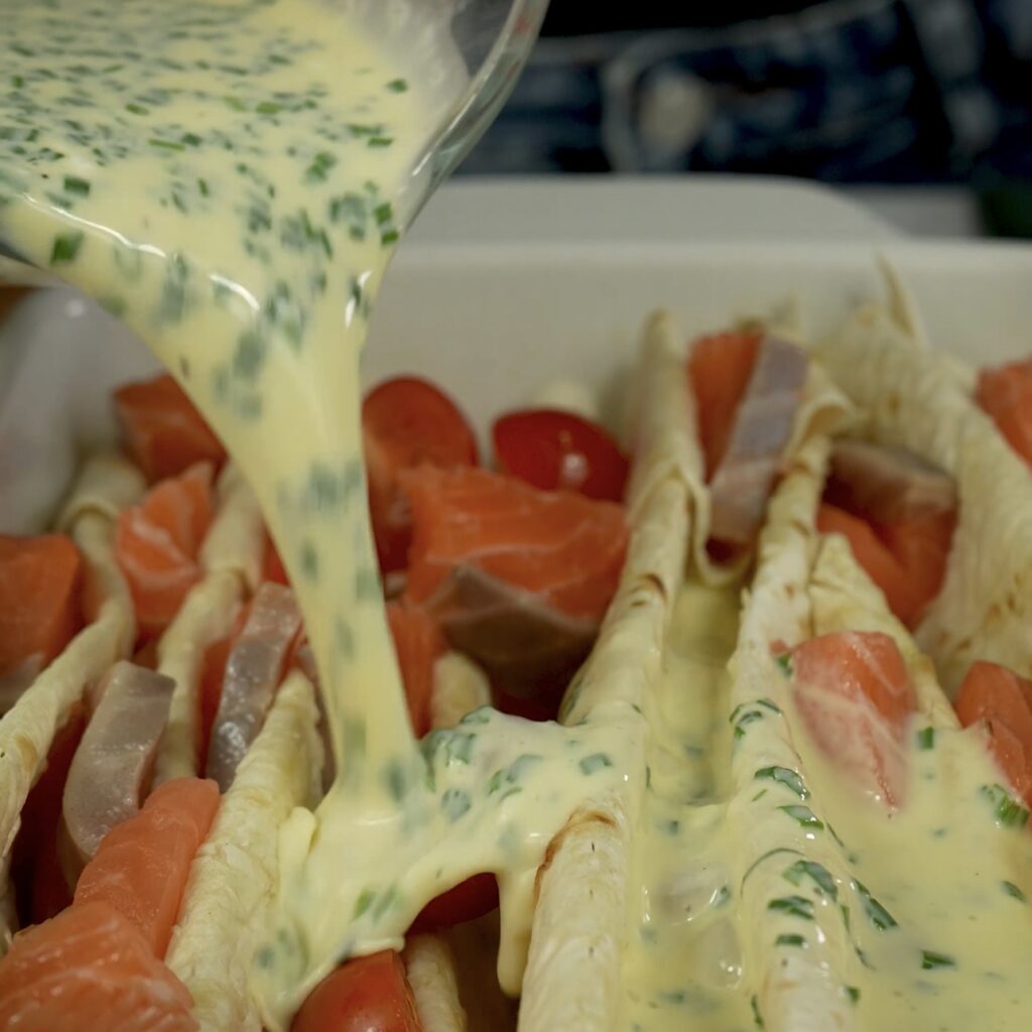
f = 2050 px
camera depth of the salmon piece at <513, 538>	35.4 centimeters
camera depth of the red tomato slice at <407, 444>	38.8 centimeters
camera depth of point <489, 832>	28.7 centimeters
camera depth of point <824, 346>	41.8 centimeters
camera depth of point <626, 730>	29.8 centimeters
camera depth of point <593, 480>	39.4 centimeters
